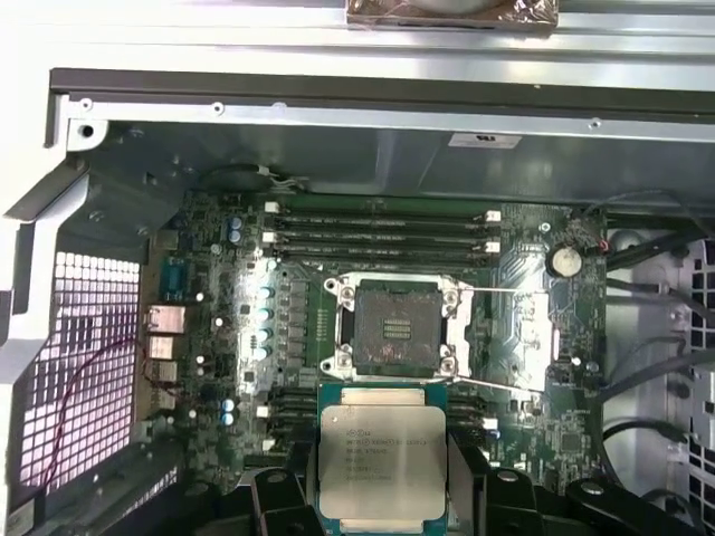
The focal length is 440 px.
> Which object, the cpu at x=383, y=474 or the spot at pixel x=87, y=388, has more distance to the camera?
spot at pixel x=87, y=388
> Please tell me the depth of the spot at pixel x=468, y=467 as seen from the camera. (Unit: mm)
120
> How far do you reckon the cpu at x=383, y=474 is from the spot at pixel x=201, y=82, in mm?
153
